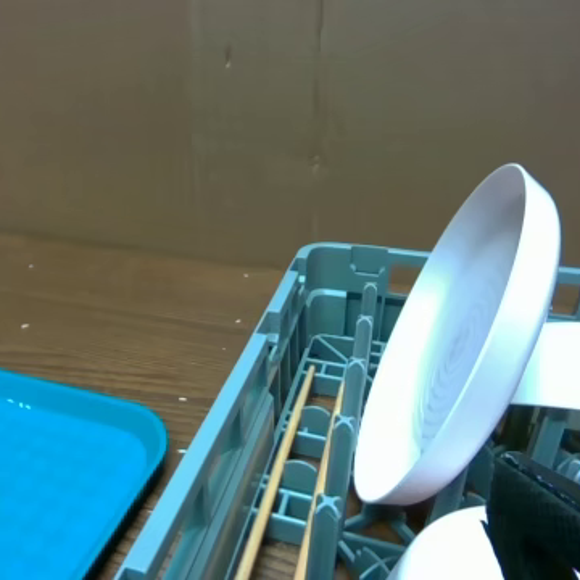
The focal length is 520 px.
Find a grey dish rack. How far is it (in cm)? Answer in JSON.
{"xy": [334, 306], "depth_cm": 45.2}
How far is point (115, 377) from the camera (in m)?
0.443
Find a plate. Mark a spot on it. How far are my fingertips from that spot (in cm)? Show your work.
Where the fingertips would meet: pixel (237, 480), depth ~ 9.5 cm
Plate: pixel (474, 313), depth ~ 29.4 cm
Forward = object depth - fingertip depth = 29.4 - 9.5 = 19.9 cm
Right of the fingertips ~ 13.3 cm
Down from the fingertips ~ -2.1 cm
Distance = sqrt(forward**2 + right**2 + down**2) = sqrt(19.9**2 + 13.3**2 + (-2.1)**2) = 24.0 cm
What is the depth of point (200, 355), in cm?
47.7
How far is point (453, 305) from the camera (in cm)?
31.8
